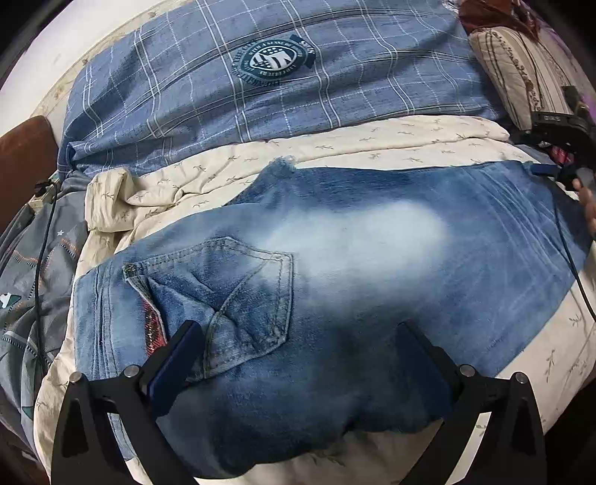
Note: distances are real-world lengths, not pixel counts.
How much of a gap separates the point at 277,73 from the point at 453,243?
376 millimetres

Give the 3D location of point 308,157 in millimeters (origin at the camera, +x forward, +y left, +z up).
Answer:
(299, -16, 139)

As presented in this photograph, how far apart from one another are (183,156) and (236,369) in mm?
390

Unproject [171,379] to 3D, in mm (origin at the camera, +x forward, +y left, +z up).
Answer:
(72, 50, -49)

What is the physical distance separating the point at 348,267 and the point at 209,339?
0.319 ft

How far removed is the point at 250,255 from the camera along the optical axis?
0.542 feet

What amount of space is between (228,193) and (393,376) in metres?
0.28

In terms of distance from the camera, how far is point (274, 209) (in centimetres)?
19.6

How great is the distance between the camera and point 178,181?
1.074ft

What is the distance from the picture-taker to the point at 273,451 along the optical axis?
67 mm

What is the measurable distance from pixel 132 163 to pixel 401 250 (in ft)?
1.56

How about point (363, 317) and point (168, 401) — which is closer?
point (168, 401)

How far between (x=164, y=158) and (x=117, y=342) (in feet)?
1.19

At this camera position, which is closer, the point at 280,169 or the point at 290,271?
the point at 290,271

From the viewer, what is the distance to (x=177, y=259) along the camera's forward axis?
0.16m

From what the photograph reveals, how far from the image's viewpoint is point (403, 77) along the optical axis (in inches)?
12.65

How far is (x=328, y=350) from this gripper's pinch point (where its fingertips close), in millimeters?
28

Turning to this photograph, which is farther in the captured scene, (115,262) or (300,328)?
(115,262)

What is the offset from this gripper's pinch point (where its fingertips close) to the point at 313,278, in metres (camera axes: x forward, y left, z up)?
(0.015, -0.010, 0.021)

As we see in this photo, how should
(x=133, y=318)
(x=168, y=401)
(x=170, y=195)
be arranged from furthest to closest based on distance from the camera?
(x=170, y=195) > (x=133, y=318) > (x=168, y=401)

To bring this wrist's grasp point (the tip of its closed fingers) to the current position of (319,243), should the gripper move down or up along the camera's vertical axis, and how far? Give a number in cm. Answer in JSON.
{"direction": "up", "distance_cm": 4.4}

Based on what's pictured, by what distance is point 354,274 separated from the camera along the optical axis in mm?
146

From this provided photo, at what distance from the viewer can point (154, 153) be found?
13.33 inches

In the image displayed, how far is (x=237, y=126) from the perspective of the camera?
0.34 m

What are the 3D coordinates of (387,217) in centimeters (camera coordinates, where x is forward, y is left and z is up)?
(17.6, -7.5, 3.2)

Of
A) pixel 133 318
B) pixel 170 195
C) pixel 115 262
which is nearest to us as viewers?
pixel 133 318

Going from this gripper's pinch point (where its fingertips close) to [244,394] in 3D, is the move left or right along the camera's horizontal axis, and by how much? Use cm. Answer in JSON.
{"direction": "left", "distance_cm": 2.5}
